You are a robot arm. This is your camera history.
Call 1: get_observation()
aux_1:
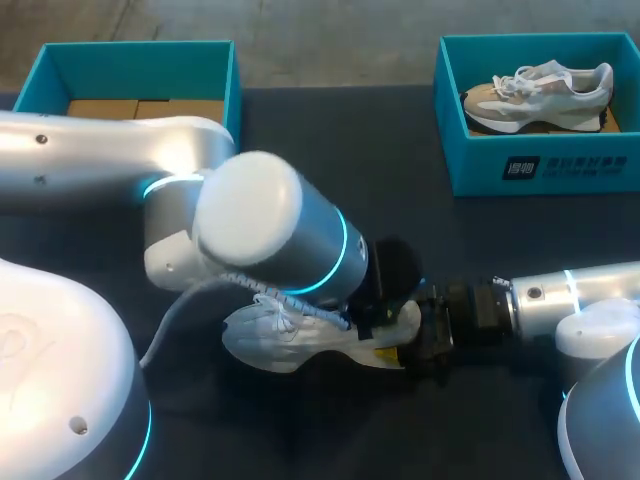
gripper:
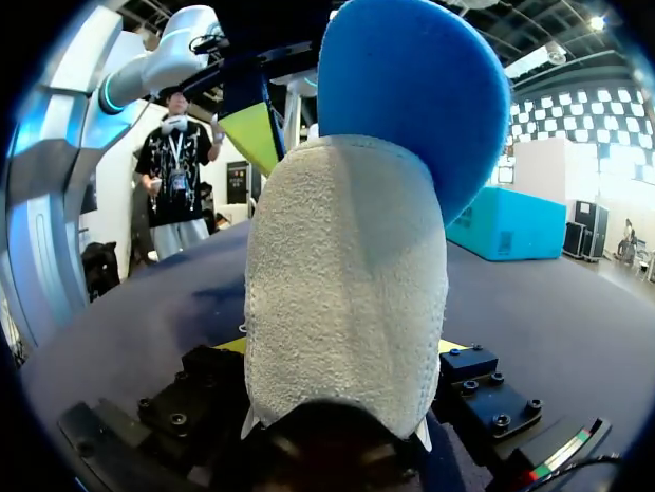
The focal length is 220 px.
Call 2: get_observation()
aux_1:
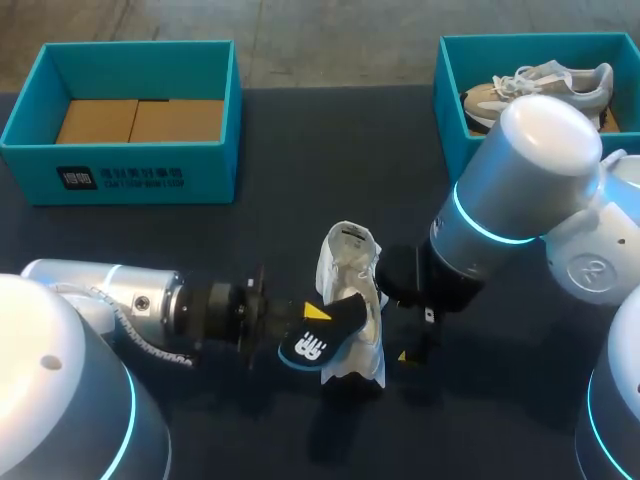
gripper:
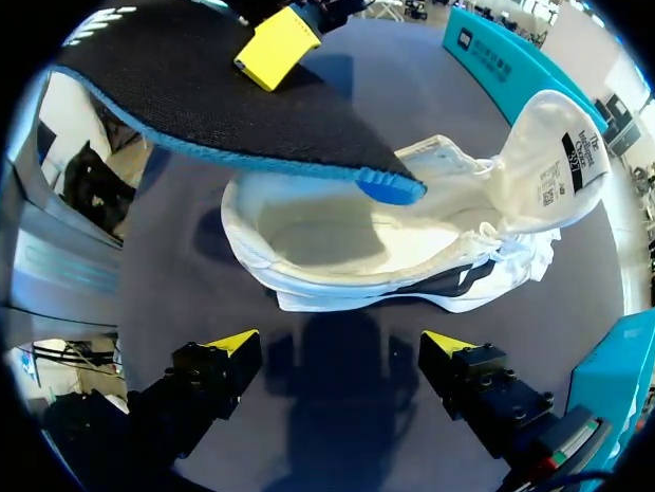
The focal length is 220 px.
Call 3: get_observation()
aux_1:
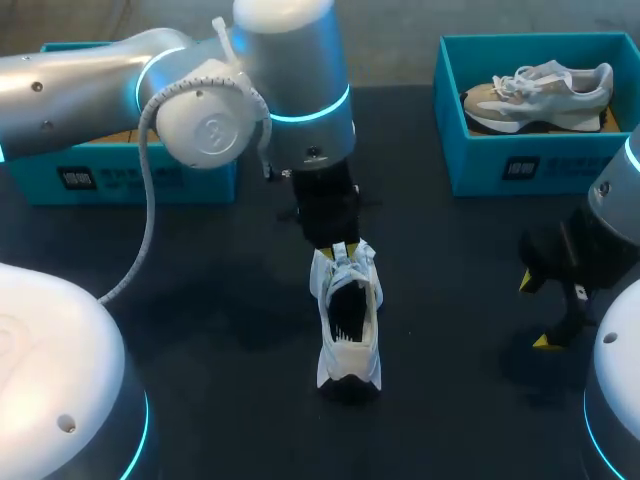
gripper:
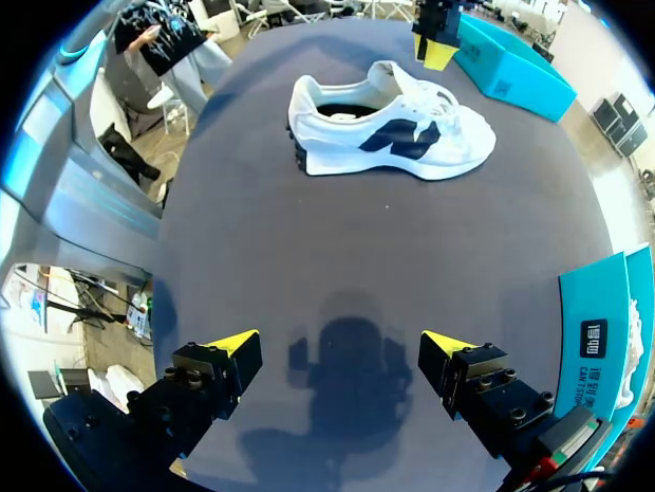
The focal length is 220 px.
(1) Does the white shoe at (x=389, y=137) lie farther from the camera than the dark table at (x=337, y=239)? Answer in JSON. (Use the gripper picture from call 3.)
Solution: {"estimate": false}
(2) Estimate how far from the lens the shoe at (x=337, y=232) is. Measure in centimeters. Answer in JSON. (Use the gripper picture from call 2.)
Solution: {"estimate_cm": 18.0}
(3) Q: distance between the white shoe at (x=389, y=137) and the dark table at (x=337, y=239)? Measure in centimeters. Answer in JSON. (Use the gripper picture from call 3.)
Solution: {"estimate_cm": 13.1}
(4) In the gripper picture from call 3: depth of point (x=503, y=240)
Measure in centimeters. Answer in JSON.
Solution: {"estimate_cm": 23.2}
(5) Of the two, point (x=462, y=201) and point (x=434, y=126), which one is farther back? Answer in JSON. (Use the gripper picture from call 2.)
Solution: {"estimate": "point (x=434, y=126)"}
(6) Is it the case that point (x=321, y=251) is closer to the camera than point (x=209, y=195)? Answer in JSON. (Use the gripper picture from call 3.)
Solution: {"estimate": true}
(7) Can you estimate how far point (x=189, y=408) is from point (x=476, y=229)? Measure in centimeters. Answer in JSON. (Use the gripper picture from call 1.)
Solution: {"estimate_cm": 49.1}
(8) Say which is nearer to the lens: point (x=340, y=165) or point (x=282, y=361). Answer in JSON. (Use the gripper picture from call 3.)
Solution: {"estimate": "point (x=282, y=361)"}
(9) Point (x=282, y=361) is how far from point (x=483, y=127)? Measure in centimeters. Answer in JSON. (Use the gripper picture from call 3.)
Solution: {"estimate_cm": 40.0}
